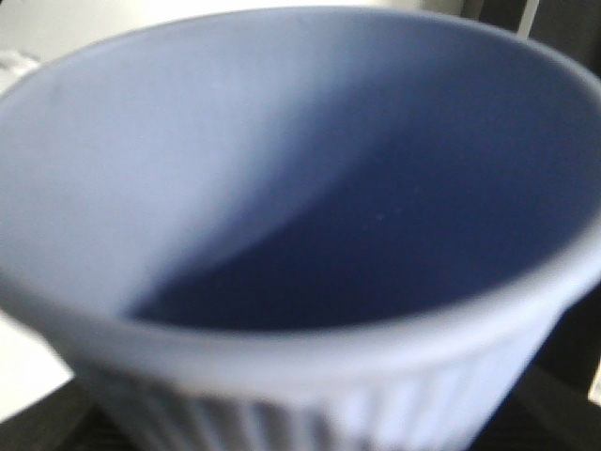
How much farther from the camera is the spot at (134, 23) than the spot at (146, 205)? Answer in a sentence. The front-to-back separation from the spot at (146, 205) back to the spot at (134, 23) is 8.9 inches.
How much farther from the camera is the spot at (323, 219) than the spot at (461, 100)? Answer in a sentence. The front-to-back separation from the spot at (461, 100) back to the spot at (323, 219) is 1.2 inches.
How much farther from the camera is the spot at (426, 240) than the spot at (124, 38)? Answer in a sentence. The front-to-back separation from the spot at (124, 38) back to the spot at (426, 240) is 0.9 inches.
Camera distance of the spot at (358, 23)? Answer in a sentence. The photo places the spot at (358, 23) at a depth of 4.0 inches.
Roughly how far is the spot at (461, 100) from the spot at (358, 23) in the actual scene? Answer in a sentence. A straight line from the spot at (461, 100) to the spot at (358, 23) would be 1.1 inches long.
Find the distance between the spot at (124, 38) and the spot at (134, 23). Answer in a sentence. A string stretched from the spot at (124, 38) to the spot at (134, 23) would measure 10.7 inches.
